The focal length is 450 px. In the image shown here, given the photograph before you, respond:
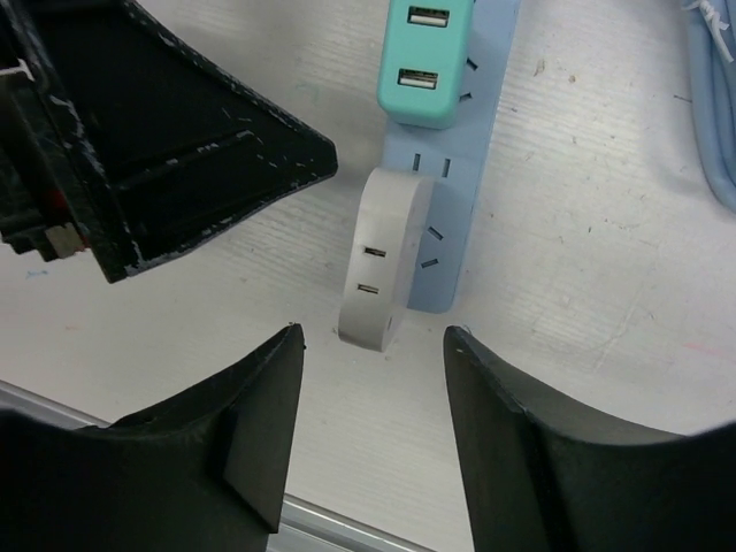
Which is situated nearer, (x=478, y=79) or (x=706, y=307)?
(x=478, y=79)

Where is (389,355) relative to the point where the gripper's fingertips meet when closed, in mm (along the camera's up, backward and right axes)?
(-22, -96, 8)

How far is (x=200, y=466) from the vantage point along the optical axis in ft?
0.215

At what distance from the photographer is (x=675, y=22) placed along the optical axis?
187 millimetres

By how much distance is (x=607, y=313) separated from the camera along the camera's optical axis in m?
0.222

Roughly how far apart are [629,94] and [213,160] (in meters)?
0.177

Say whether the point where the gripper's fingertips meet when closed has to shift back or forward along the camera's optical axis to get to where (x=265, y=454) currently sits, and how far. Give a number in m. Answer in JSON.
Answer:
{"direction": "back", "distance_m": 0.049}

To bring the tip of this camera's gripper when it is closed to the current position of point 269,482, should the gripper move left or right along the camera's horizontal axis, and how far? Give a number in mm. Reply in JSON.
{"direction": "left", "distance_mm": 24}

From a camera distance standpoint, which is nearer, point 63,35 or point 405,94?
point 63,35

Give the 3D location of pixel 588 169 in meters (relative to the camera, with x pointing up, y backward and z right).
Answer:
(0.052, -0.206, 0.097)

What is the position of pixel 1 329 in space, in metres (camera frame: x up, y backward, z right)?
(-0.029, -0.281, -0.237)

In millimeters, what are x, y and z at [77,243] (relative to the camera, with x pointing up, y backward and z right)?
(11, -121, -81)

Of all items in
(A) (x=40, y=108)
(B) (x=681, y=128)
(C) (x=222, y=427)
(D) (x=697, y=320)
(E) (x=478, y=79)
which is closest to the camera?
(C) (x=222, y=427)

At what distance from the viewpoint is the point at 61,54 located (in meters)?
0.104

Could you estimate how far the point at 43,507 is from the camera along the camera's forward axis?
1.58 inches

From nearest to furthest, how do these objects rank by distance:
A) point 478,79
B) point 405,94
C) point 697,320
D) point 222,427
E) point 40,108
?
1. point 222,427
2. point 40,108
3. point 405,94
4. point 478,79
5. point 697,320

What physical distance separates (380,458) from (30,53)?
23.8cm

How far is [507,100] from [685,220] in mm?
99

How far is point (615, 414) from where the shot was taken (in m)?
0.235

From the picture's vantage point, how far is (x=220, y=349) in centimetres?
26.1

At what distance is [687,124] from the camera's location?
19.6 centimetres

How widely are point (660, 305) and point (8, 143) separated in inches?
10.03

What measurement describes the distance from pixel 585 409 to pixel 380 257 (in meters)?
0.081

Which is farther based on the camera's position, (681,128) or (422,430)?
(422,430)

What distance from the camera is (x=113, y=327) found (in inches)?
10.56

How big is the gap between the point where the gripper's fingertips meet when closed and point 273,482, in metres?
0.056
